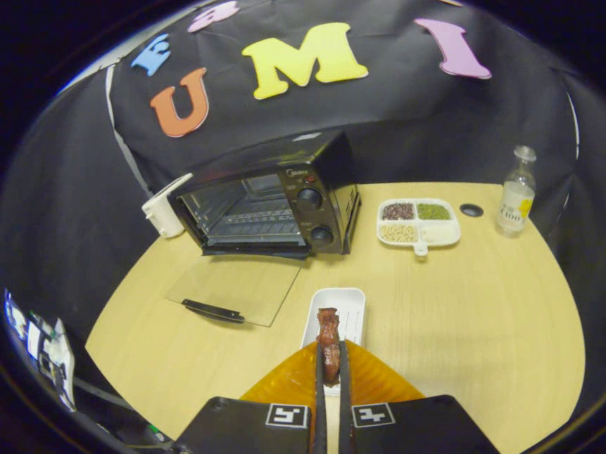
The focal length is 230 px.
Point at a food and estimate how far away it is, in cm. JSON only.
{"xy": [393, 232], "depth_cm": 40.9}
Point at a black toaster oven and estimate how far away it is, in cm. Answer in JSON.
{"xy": [265, 202], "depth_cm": 54.1}
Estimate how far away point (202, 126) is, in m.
0.578
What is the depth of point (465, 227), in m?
0.396
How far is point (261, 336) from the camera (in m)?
0.310
